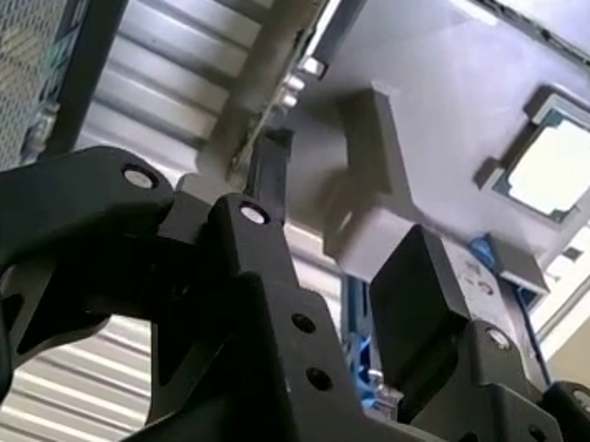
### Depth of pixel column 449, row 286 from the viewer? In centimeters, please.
About 13.0 cm

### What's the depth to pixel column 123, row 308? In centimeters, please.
About 10.6 cm

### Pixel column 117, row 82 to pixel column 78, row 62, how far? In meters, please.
About 0.029 m

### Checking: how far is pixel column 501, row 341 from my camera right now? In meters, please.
About 0.117 m

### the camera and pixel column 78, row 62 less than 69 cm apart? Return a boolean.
True

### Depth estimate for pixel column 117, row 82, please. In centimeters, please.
About 35.0 cm

